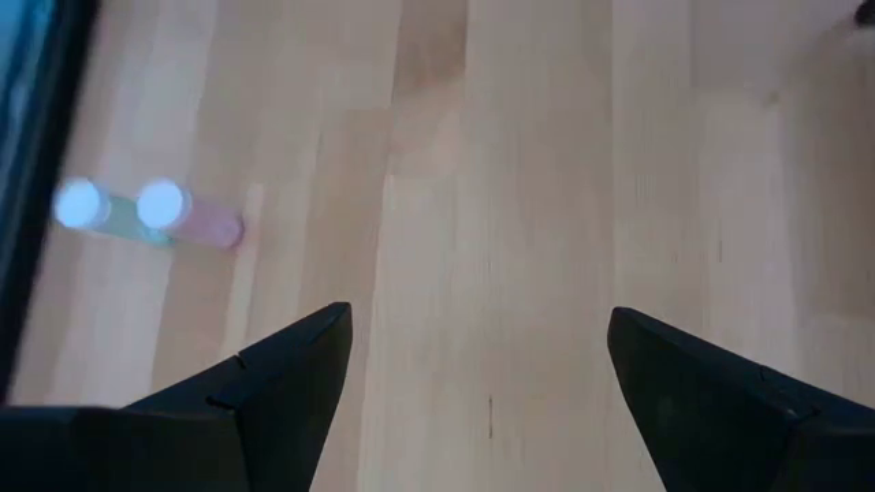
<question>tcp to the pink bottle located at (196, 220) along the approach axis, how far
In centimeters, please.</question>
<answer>14.0</answer>
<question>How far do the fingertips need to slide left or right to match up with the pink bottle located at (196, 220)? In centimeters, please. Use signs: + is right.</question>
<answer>-14.8</answer>
